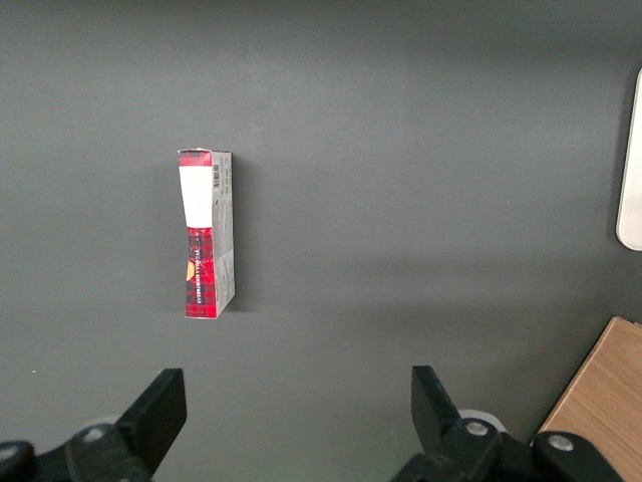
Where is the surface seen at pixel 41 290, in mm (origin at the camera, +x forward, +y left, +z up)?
(565, 412, -65)

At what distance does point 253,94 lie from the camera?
505 mm

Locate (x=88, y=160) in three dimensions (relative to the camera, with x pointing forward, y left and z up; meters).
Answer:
(0.522, 0.317, 0.116)

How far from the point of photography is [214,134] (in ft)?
1.686

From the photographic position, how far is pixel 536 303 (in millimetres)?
571

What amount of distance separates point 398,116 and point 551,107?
20.2 centimetres

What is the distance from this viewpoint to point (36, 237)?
0.546 metres

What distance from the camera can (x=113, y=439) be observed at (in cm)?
9.4

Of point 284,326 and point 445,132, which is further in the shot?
point 284,326

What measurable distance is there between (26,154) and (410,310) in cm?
57.5

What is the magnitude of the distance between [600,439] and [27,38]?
3.105ft

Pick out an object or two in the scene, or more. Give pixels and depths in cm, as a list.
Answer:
- box (206, 233): 44.8 cm

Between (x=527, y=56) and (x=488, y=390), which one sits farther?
(x=488, y=390)

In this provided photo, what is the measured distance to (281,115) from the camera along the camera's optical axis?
0.511 m

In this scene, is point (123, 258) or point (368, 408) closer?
point (123, 258)

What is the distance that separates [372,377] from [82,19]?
24.66 inches

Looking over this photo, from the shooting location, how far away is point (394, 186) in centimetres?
53.3

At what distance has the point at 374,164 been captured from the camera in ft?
1.726
